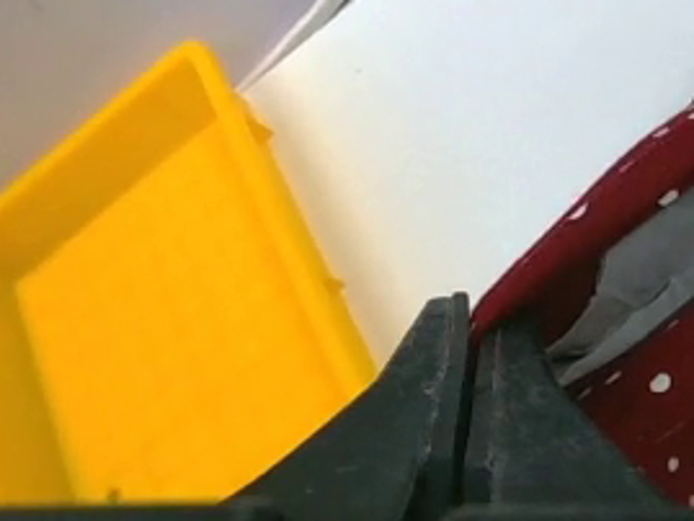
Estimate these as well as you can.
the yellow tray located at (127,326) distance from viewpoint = 70.1cm
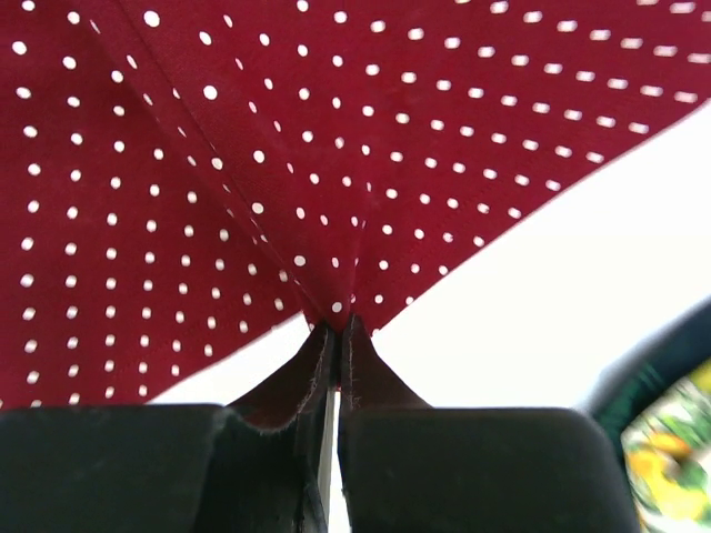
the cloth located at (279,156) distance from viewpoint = 14.5cm
